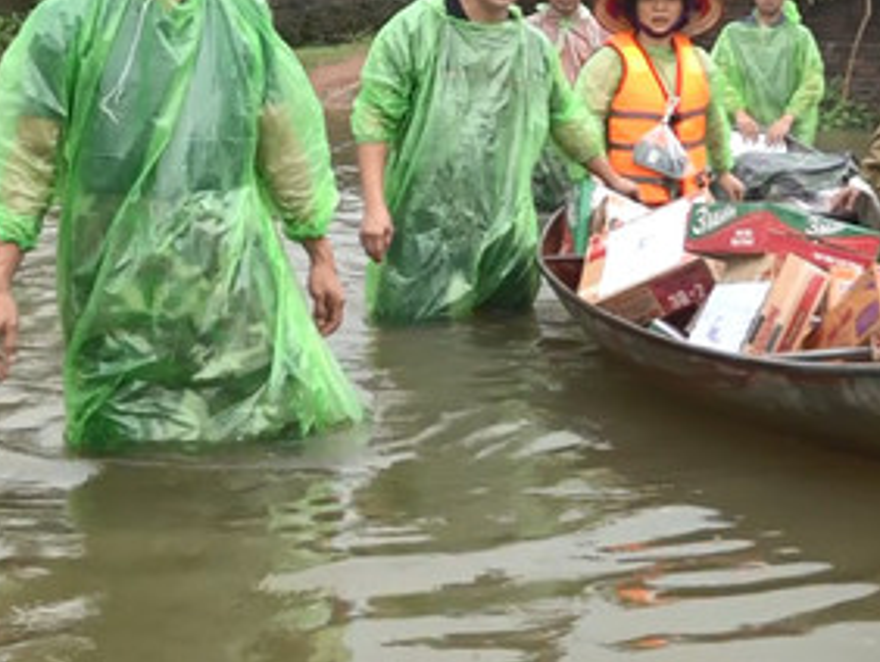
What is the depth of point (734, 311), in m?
4.930
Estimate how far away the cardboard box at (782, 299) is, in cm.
477.3
